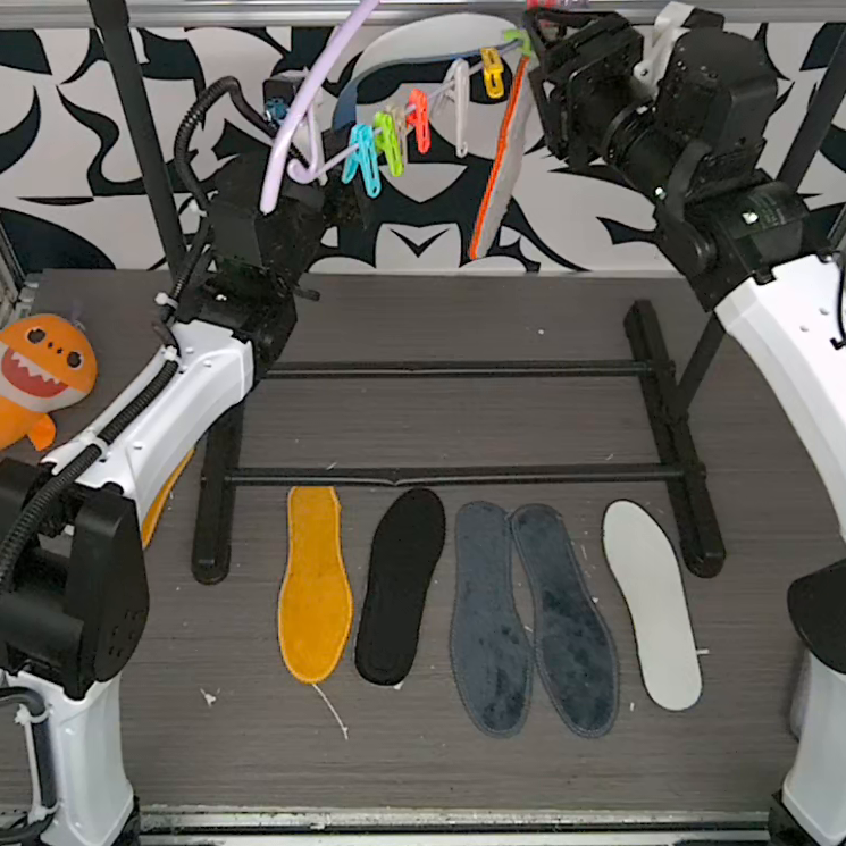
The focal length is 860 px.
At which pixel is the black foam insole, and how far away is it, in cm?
(410, 538), 97.9 cm
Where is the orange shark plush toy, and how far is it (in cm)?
(40, 363), 102.4 cm
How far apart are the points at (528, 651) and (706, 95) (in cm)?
58.6
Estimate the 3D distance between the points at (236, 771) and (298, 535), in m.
0.251
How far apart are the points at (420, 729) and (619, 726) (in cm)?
19.7
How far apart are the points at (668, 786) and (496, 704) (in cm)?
17.3
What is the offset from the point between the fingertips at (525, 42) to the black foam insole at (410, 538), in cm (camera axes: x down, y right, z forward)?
46.0, -8.5, 27.2
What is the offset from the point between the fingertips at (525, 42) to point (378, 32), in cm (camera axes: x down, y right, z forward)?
-3.9, -12.0, 7.7
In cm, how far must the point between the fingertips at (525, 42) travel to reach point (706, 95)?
21.5
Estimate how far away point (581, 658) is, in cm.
88.4
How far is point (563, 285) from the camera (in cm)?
127.8
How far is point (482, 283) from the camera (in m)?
1.262
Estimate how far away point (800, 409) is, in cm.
53.4
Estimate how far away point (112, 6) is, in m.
0.629
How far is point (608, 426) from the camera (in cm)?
108.5
